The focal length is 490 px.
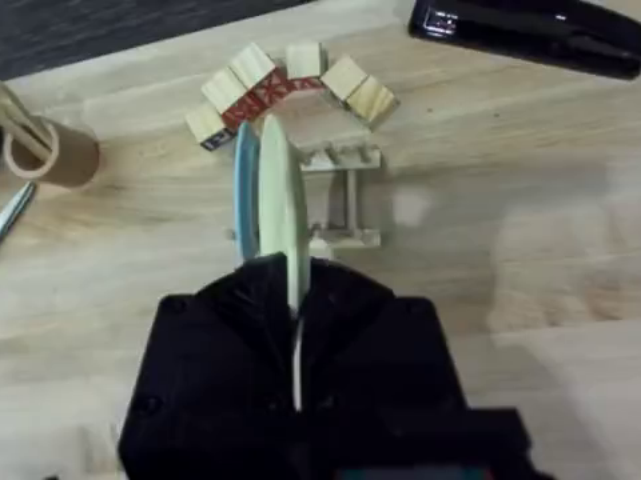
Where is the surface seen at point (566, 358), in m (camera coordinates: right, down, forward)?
(0.193, 0.093, 0.397)

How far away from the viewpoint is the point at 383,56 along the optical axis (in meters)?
0.435

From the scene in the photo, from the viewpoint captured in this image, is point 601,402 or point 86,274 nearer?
point 601,402

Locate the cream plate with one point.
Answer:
(275, 200)

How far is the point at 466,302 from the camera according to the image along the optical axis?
412 millimetres

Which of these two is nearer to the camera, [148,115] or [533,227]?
[533,227]

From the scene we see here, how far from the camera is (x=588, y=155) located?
403 mm

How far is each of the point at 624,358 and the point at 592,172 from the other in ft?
0.479

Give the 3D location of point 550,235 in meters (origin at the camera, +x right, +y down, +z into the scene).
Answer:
(0.184, -0.004, 0.404)

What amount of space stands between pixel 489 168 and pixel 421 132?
0.064m

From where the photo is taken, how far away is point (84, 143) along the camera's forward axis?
45.7 cm

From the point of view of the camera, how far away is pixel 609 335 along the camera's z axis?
1.289 feet

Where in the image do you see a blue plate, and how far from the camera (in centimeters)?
[246,194], 32.3 centimeters

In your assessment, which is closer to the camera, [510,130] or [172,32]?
[510,130]

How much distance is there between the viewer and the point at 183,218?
457mm

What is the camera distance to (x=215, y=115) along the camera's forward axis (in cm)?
42.5

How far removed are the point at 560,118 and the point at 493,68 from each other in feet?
0.222

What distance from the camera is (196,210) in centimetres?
45.6

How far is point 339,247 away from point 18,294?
334 mm
